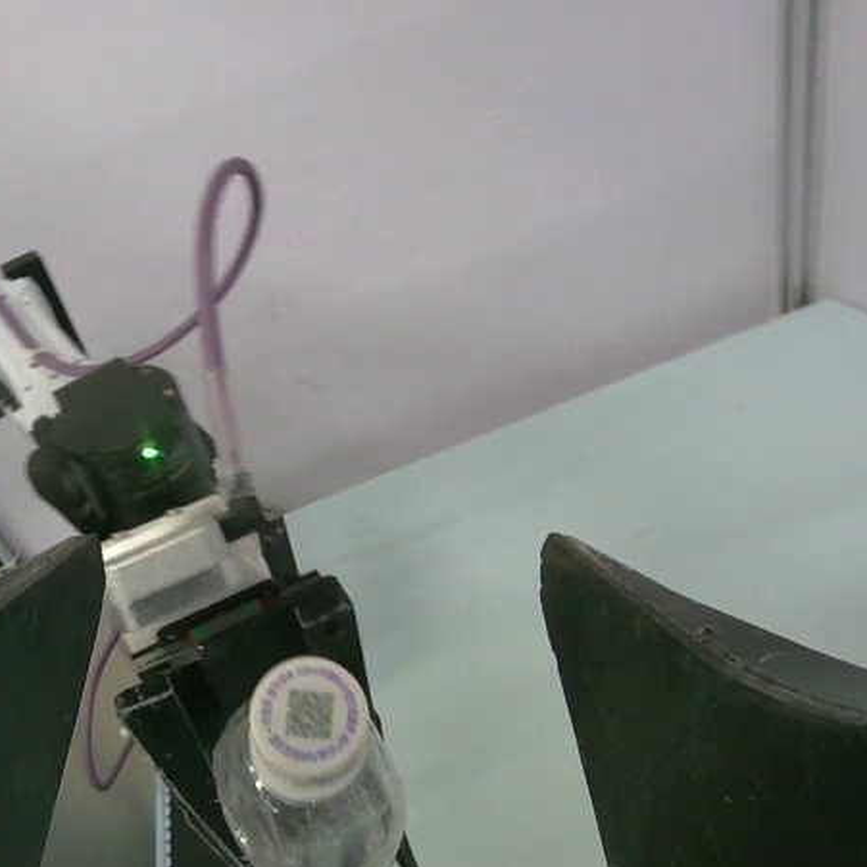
Question: would the white cap be more than 2 centimetres across
Answer: Yes

Question: what is distance of the white cap to the camera
Use cm.
Answer: 19.1

